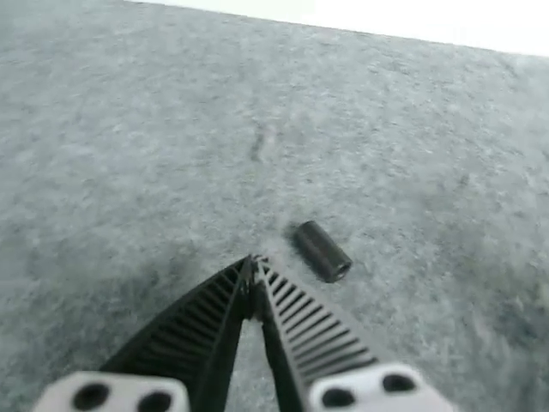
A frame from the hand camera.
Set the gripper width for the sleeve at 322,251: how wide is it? Around 0.018 metres, I'd say.
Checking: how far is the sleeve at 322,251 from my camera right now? The depth is 0.211 metres.
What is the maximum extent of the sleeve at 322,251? 0.036 metres end to end.
